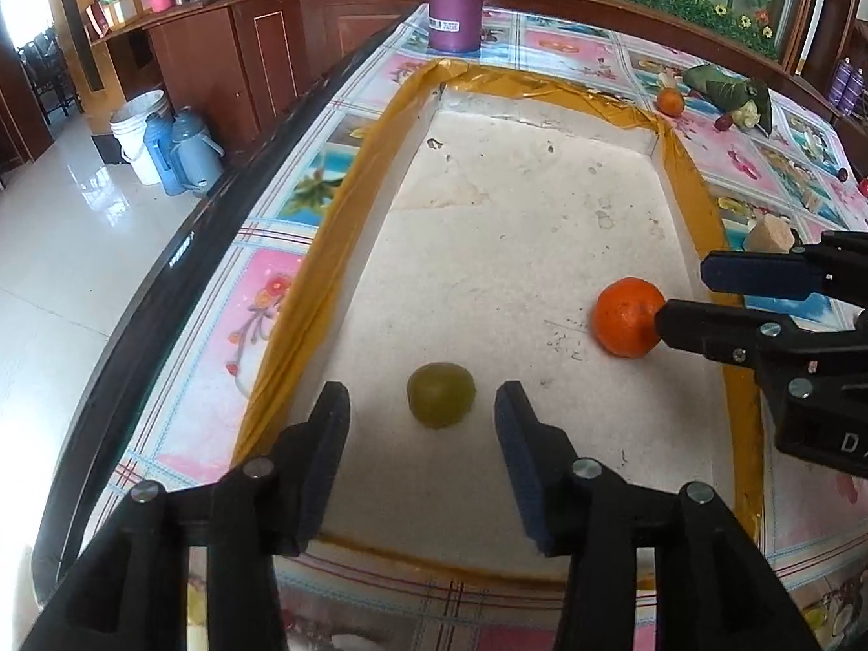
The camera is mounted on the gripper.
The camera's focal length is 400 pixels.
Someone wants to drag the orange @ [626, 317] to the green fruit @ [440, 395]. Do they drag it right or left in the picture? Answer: left
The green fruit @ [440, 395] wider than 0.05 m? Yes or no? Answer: no
